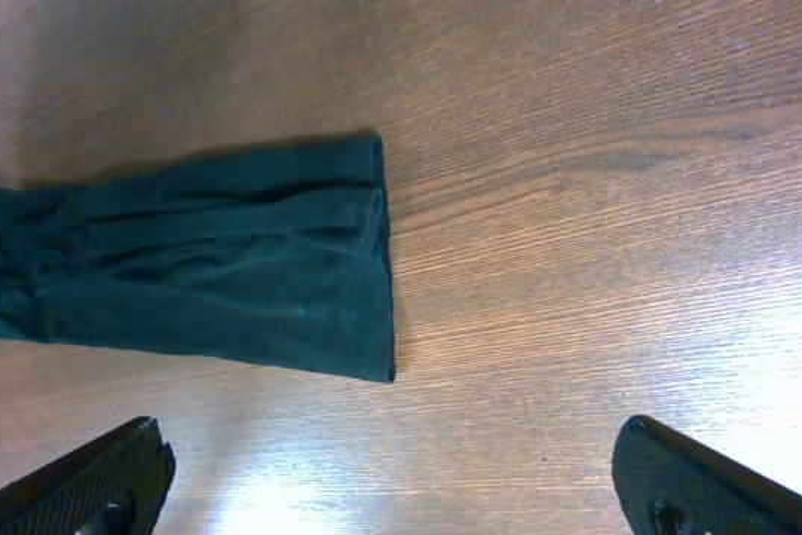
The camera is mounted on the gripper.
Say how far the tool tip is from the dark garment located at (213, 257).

301 mm.

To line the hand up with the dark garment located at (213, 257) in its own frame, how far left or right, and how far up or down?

Left by 134 mm and down by 73 mm.

